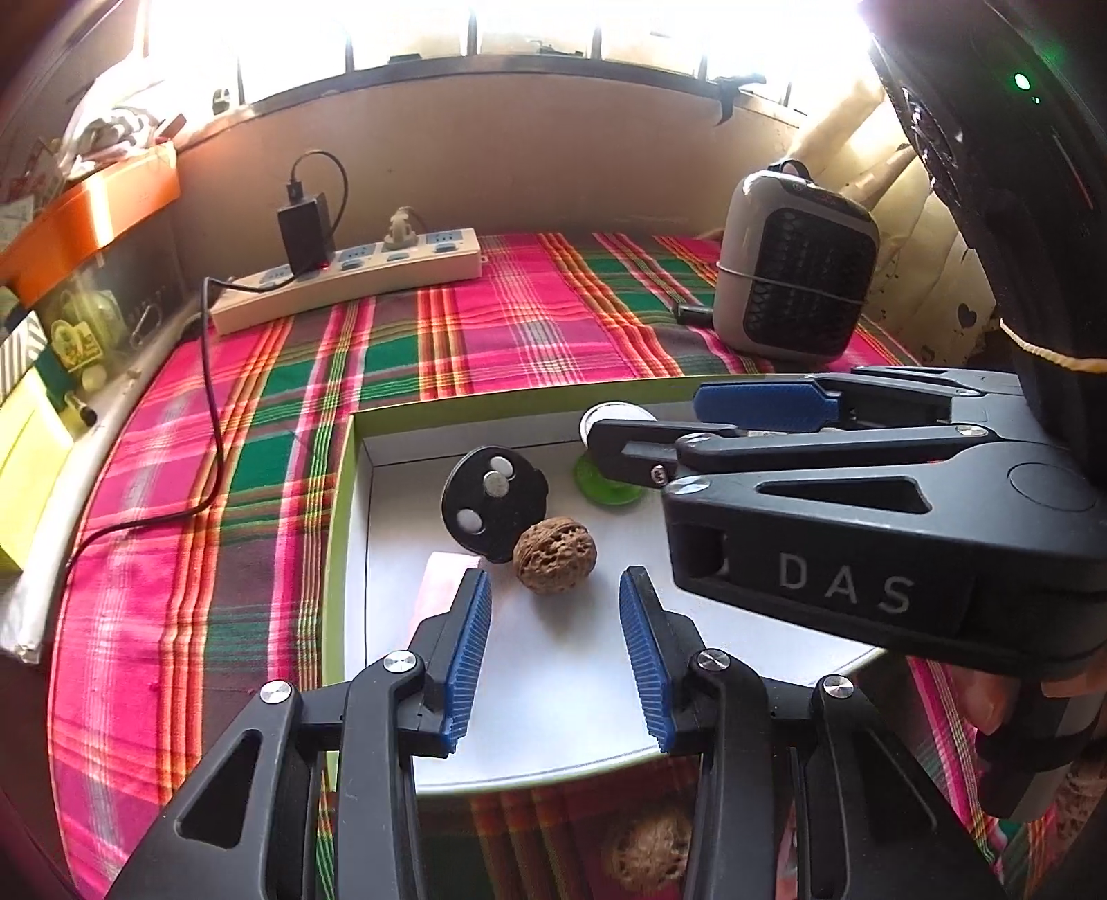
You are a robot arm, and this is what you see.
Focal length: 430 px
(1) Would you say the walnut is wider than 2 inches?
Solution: No.
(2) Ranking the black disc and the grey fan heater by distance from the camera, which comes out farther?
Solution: Looking at the black disc and the grey fan heater, the one further back is the grey fan heater.
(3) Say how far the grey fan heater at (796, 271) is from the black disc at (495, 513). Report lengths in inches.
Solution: Straight-line distance, the grey fan heater to the black disc: 9 inches.
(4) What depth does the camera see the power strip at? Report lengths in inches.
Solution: The power strip sits 12 inches from the camera.
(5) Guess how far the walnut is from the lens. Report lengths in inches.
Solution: From the viewpoint of this photo, the walnut is 6 inches away.
